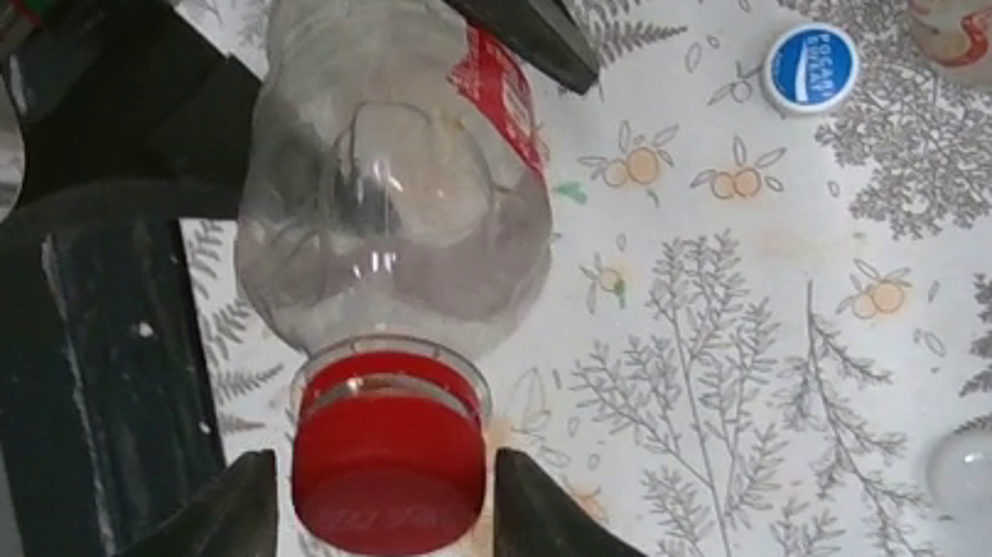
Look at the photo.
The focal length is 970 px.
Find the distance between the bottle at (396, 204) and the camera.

170 millimeters.

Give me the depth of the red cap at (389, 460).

136 millimeters.

